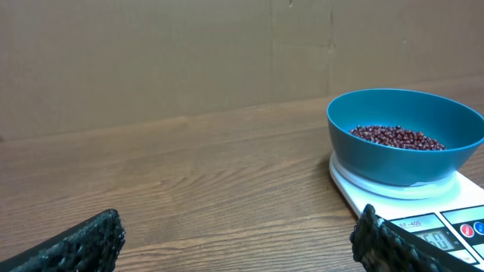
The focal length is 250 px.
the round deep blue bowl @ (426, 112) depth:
343 mm.
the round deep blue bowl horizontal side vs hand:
Right.
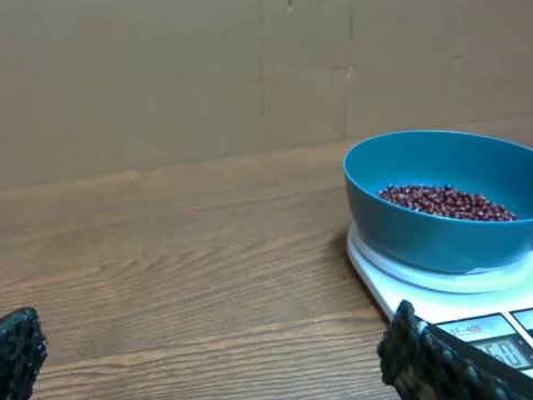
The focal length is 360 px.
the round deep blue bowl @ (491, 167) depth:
341 mm.
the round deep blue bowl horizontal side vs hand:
Right.
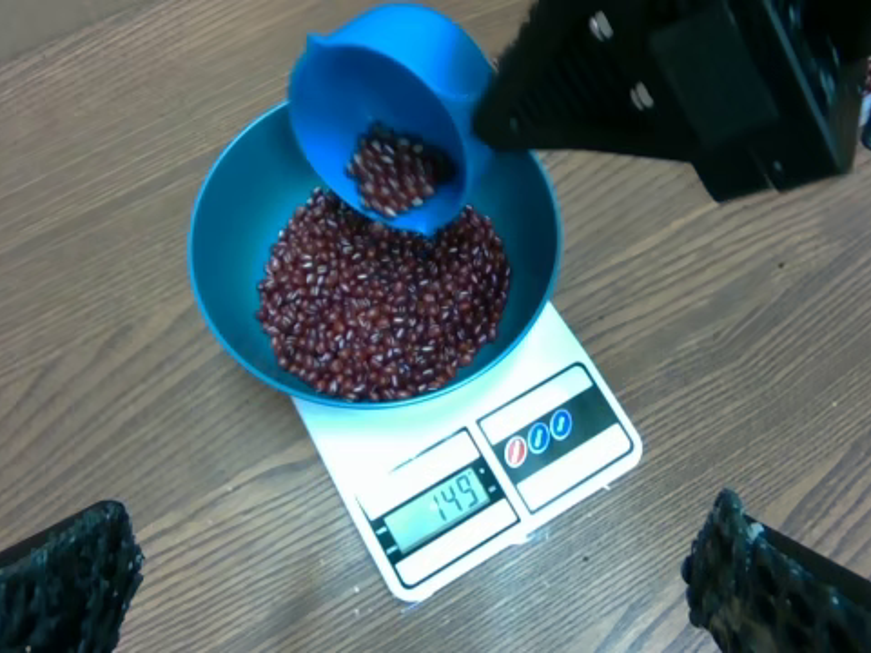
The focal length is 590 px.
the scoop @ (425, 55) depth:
210 mm.
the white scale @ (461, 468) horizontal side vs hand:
Right.
